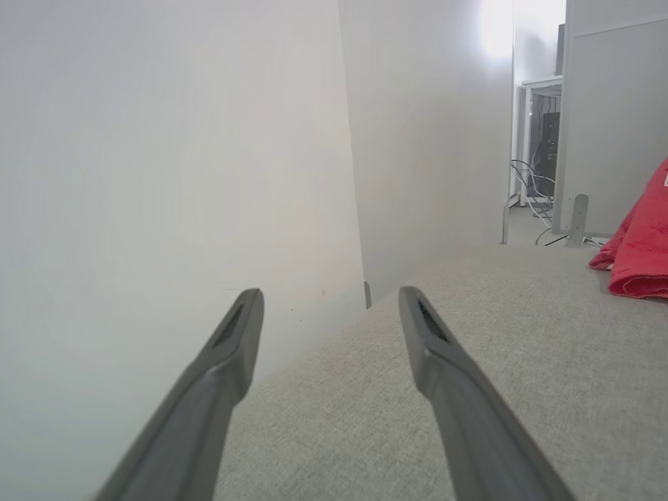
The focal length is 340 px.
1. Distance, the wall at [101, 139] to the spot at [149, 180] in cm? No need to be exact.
Approx. 5 centimeters.
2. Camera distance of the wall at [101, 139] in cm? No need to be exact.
Approx. 27 centimeters.
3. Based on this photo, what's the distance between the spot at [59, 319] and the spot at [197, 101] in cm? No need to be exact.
Approx. 22 centimeters.
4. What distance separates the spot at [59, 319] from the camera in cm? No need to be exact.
Approx. 27 centimeters.
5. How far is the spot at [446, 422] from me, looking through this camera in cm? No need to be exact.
Approx. 7 centimeters.
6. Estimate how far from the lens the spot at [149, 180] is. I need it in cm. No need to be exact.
Approx. 30 centimeters.
